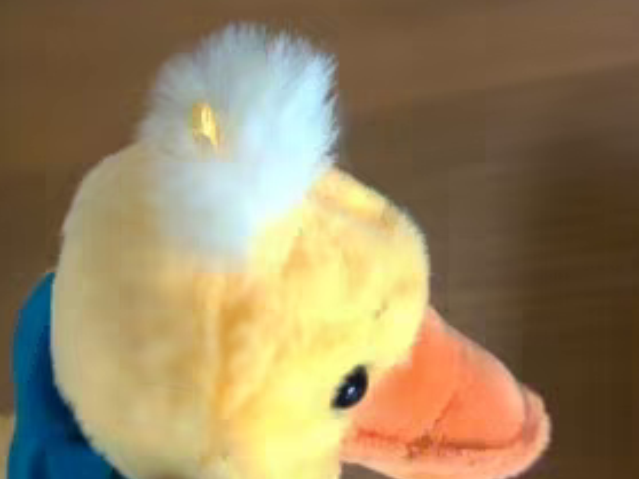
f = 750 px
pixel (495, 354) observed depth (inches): 12.8
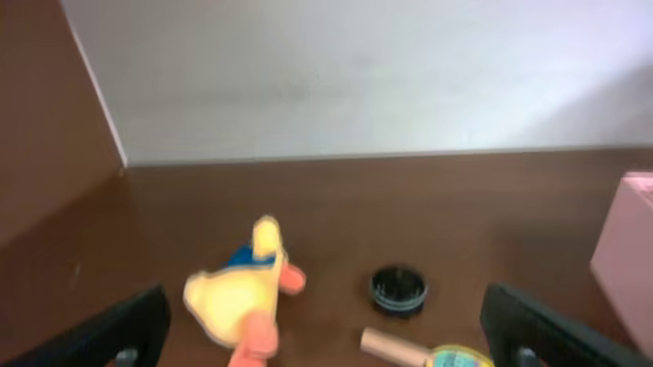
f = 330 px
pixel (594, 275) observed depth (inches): 12.6
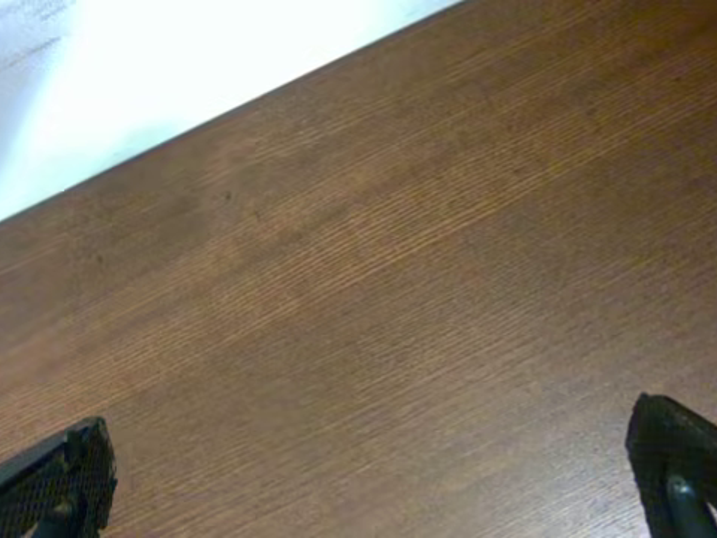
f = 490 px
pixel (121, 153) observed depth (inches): 12.8
